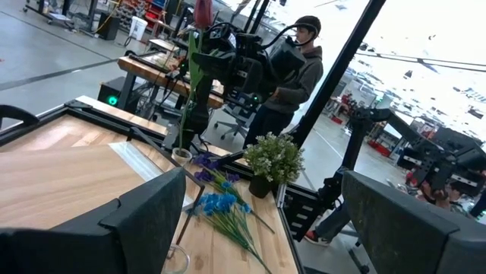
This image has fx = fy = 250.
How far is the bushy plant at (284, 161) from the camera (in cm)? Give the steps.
Real span ≈ 17.5 cm
Opposite edges: (253, 145), (302, 170)
Span in pixels = √((302 - 253)² + (170 - 145)²) = 55 px
Depth = focal length · real span / span in pixels = 250 · 17.5 / 55 = 79.5 cm
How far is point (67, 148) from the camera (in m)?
0.401
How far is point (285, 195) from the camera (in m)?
0.939
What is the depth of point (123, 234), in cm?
6.1
